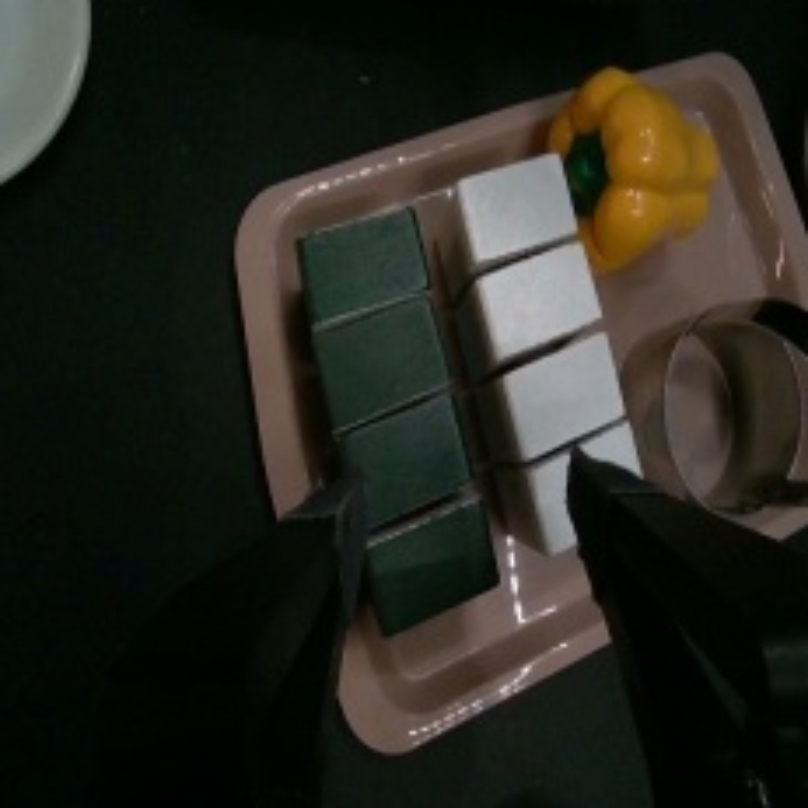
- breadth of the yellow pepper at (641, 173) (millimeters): 43
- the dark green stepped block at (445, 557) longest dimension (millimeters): 34
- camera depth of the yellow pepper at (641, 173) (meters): 0.158
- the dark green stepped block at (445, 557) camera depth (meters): 0.153
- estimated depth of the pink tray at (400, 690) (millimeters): 182
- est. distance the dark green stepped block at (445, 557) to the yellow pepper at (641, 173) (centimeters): 10.0
